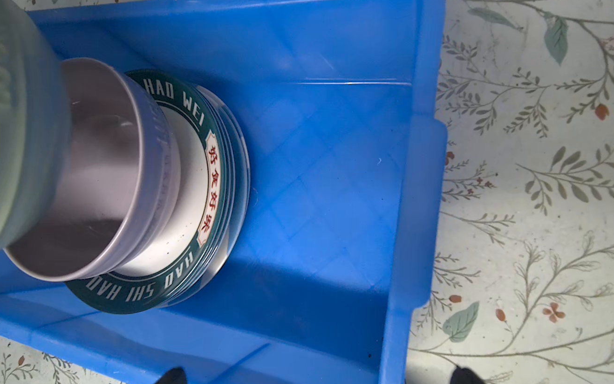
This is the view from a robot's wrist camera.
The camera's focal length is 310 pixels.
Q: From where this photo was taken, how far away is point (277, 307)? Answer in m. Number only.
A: 0.266
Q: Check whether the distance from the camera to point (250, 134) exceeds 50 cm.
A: No
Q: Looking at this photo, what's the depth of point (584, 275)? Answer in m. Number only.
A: 0.202
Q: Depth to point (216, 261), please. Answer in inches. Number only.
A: 10.4
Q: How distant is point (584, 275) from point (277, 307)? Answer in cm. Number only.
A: 22.6
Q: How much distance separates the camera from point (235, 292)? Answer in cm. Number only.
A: 28.1
